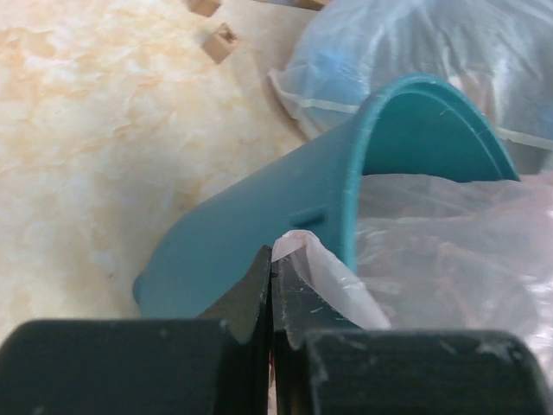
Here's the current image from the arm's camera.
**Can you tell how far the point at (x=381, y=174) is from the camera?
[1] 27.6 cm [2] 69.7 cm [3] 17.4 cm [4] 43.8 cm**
[1] 27.6 cm

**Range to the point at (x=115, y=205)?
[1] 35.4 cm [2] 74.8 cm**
[1] 35.4 cm

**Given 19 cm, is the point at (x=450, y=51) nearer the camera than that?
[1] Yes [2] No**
[2] No

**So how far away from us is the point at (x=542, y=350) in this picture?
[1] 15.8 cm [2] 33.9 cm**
[1] 15.8 cm

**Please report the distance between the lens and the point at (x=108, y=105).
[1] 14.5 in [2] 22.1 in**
[1] 14.5 in

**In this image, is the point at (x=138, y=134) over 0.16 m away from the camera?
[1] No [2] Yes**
[2] Yes

